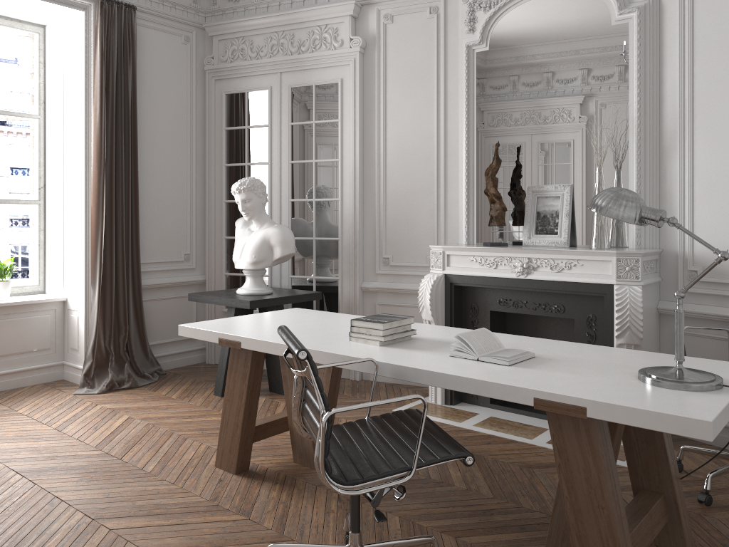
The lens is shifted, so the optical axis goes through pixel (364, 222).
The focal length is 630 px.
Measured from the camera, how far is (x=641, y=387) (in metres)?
2.15

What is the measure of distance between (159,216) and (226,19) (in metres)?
1.91

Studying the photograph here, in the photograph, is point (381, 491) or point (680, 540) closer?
point (381, 491)

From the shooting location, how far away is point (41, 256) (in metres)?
5.44

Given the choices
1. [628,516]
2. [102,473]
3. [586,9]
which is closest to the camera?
[628,516]

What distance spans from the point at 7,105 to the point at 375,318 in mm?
6821

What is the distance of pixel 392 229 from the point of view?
517 cm

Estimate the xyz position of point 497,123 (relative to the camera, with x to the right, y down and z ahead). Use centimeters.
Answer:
(99, -73, 468)

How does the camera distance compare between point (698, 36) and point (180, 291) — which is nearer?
point (698, 36)

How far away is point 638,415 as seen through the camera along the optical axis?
1909mm

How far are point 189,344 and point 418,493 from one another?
3355 mm

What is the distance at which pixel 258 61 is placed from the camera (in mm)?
5595

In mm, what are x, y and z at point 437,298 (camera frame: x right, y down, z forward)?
(520, 545, 4488)

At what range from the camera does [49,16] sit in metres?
5.22

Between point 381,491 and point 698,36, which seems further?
point 698,36

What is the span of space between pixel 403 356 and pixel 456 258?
1920 millimetres

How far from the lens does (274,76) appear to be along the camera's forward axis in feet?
18.3

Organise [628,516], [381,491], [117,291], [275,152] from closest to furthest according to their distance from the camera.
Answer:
1. [381,491]
2. [628,516]
3. [117,291]
4. [275,152]

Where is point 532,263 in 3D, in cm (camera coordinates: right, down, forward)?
(110, 27, 410)

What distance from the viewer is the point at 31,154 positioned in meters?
5.53

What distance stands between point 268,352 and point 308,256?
246 cm

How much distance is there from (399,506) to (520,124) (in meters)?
2.78

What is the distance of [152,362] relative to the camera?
536 cm
